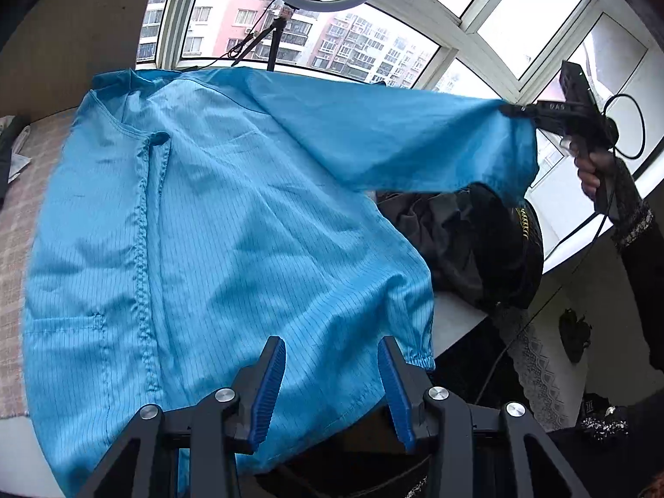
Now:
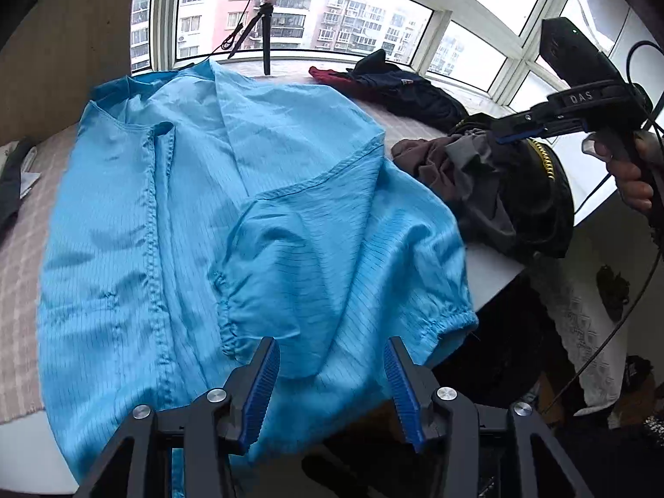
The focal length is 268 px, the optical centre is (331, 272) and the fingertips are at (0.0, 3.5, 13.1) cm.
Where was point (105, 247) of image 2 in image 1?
[93, 262]
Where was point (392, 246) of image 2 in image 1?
[367, 292]
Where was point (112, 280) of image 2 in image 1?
[101, 298]
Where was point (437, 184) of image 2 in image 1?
[416, 236]
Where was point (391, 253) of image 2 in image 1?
[365, 299]
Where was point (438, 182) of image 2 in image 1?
[417, 234]
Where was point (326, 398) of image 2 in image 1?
[294, 423]
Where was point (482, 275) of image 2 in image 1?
[446, 323]
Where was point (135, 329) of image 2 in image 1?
[123, 352]
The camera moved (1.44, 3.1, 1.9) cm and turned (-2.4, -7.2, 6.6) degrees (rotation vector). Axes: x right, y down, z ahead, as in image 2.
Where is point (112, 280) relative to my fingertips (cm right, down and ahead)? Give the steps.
Same point in image 1: (101, 298)
Lens distortion: too large to triangulate
Depth by eye ≈ 17.3 cm
Right of the camera ≈ -18.9 cm
Down from the camera ≈ 0.7 cm
From the fingertips = (right, down, depth) − fingertips = (-18.9, 0.7, 17.3) − (0.0, 3.5, 13.1) = (-18.9, -2.8, 4.2) cm
Between the fingers? no
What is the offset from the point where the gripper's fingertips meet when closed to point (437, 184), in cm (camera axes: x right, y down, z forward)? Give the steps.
Same point in image 1: (416, 236)
Lens distortion: too large to triangulate
Depth by eye ≈ 30.2 cm
Right of the camera ≈ 13.2 cm
Down from the camera ≈ -11.0 cm
From the fingertips = (right, down, depth) − fingertips = (13.2, -11.0, 30.2) − (0.0, 3.5, 13.1) = (13.2, -14.5, 17.1) cm
Between the fingers? no
